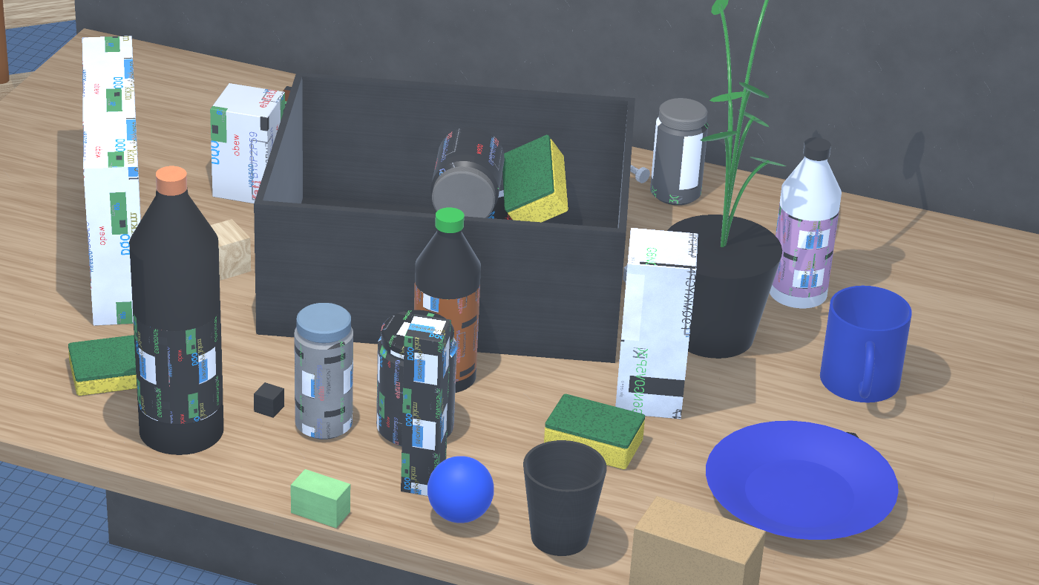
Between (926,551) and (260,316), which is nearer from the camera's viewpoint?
(926,551)

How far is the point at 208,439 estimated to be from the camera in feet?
8.027

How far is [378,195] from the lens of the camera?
9.388 ft

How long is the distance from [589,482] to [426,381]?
191 mm

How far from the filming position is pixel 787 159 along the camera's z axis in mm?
2952

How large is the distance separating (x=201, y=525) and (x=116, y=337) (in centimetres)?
110.9

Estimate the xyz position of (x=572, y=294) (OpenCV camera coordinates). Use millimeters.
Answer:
(58, 2, 2570)

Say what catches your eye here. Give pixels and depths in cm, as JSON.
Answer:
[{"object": "block", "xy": [320, 498], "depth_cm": 234.2}]

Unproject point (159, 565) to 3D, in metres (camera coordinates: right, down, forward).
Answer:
(-0.561, 0.425, 3.685)

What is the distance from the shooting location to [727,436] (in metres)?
2.474

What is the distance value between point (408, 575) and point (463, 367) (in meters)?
1.060

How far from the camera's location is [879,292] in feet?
8.512

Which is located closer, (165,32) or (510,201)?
(510,201)

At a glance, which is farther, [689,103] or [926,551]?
[689,103]

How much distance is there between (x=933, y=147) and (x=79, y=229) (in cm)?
103.1

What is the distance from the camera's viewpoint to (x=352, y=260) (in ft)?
8.421

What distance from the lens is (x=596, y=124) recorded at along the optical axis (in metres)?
2.785

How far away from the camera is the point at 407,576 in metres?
3.539
